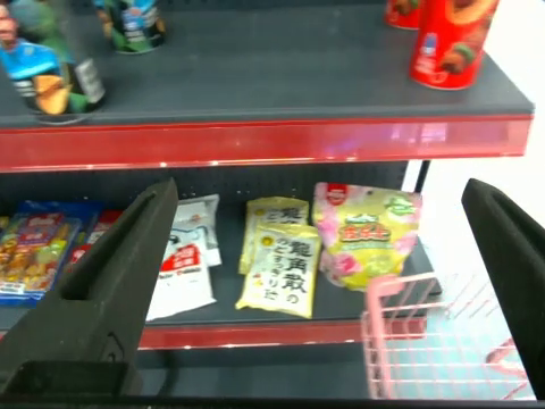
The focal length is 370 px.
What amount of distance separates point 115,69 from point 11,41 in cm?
13.5

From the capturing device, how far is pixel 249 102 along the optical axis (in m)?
0.37

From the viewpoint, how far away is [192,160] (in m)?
0.37

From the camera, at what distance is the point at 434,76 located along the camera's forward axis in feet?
1.23

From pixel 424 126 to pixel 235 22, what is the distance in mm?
320

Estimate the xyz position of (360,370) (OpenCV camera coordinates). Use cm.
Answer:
(24.2, 45.7, 101.4)

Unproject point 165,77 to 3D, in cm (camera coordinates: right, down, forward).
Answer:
(-11.7, -13.8, 41.3)

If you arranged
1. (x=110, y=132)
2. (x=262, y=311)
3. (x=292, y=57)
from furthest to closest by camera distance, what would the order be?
1. (x=262, y=311)
2. (x=292, y=57)
3. (x=110, y=132)

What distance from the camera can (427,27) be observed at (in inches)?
13.93

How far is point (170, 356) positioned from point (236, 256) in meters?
0.47

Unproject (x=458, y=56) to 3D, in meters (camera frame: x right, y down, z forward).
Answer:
(0.180, -0.144, 0.354)

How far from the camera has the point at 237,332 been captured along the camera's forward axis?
26.10 inches

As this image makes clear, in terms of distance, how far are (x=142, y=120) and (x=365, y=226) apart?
400mm

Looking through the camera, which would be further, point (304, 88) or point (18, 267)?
point (18, 267)

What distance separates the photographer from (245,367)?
3.381 ft

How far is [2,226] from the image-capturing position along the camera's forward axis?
2.719 feet

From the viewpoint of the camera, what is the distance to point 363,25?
1.648 feet

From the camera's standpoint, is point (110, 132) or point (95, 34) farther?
point (95, 34)

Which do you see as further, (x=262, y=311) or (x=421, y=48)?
(x=262, y=311)

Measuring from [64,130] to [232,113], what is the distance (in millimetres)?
155

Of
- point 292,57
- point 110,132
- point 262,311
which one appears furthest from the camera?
point 262,311

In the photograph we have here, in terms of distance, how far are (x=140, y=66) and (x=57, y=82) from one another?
122 millimetres

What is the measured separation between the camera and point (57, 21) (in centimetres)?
31.0
